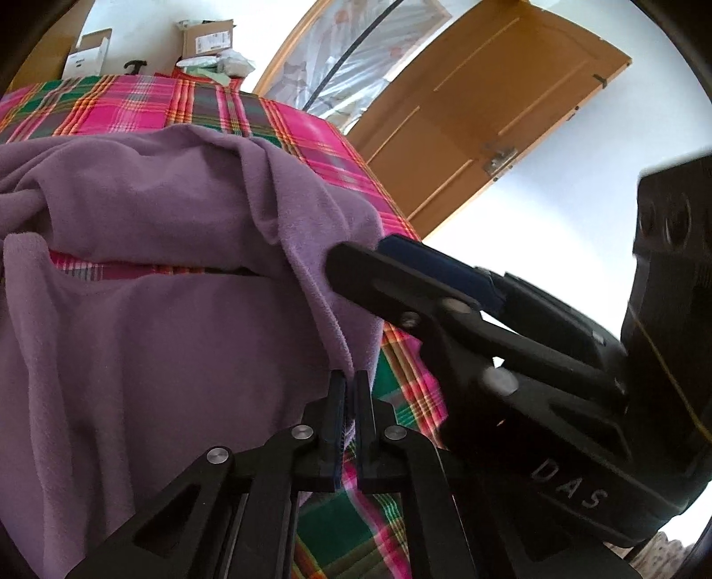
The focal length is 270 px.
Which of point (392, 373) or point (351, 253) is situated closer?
point (351, 253)

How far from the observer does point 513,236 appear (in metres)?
1.177

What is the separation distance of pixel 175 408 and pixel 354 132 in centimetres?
195.1

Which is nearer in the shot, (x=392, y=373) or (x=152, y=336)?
(x=152, y=336)

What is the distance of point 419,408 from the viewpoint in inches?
7.72

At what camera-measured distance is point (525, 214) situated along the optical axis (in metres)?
1.113

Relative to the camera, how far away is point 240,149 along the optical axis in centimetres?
13.5

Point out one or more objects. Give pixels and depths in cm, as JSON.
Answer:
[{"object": "purple garment", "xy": [146, 339], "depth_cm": 10.1}]

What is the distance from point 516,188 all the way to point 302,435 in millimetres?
1478

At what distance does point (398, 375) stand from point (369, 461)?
0.446 ft

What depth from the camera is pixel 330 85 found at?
129.0cm

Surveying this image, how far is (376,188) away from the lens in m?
0.375

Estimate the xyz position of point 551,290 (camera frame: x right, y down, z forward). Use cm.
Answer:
(94.5, -7.7, 107.3)

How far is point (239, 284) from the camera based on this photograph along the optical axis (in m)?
0.152

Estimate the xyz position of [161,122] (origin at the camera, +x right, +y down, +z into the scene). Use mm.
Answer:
(-198, -189, 180)

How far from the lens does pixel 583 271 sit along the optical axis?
37.21 inches

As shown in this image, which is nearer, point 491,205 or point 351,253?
point 351,253

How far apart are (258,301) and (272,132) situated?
0.267 meters
